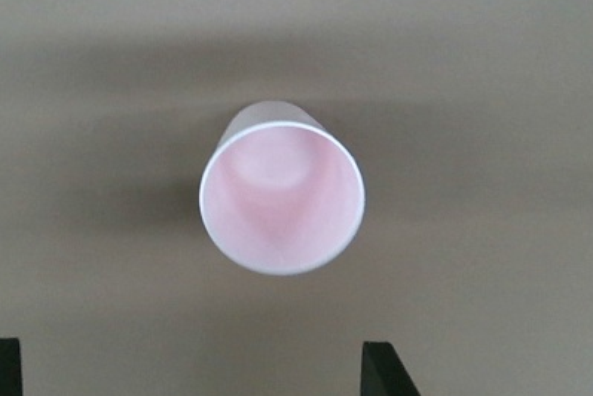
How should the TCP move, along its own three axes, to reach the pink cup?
40 mm to the right, 15 mm up and 182 mm forward to get there.
